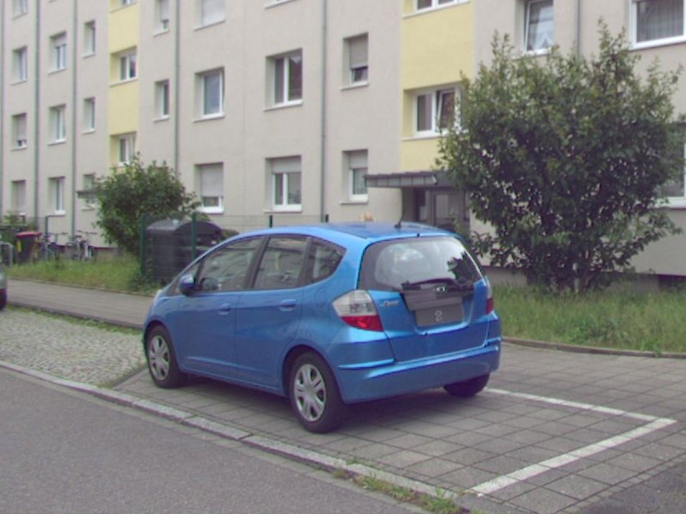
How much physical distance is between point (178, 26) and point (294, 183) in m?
7.30

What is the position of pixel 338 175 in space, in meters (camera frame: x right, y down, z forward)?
(-0.05, -1.95, 21.19)

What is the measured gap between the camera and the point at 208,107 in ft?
89.0

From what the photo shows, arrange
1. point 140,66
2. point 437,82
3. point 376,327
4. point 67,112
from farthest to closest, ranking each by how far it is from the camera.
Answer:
point 67,112
point 140,66
point 437,82
point 376,327

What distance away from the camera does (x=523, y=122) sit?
1152 cm

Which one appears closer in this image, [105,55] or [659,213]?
[659,213]

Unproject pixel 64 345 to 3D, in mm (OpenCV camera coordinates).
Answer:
(-3583, 1109, 12279)

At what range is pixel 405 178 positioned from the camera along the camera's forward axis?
17627 mm

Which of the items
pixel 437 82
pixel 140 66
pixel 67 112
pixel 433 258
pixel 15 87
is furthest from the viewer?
pixel 15 87

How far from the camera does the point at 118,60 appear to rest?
31871mm

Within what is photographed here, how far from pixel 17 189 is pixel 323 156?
73.7ft

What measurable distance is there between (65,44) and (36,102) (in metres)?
3.36

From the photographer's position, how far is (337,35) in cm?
2111

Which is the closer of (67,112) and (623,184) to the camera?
(623,184)

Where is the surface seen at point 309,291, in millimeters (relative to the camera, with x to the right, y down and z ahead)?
(-225, 249, 6500)

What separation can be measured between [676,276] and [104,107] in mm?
23674

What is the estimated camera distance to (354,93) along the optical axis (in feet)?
67.7

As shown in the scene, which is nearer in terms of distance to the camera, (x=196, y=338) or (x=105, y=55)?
(x=196, y=338)

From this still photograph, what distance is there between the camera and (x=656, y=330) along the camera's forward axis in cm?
933

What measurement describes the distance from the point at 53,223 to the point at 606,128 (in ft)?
94.8

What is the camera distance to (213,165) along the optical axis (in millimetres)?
26066

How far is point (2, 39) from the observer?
4036 cm

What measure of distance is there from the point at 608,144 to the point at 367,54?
10.3 metres
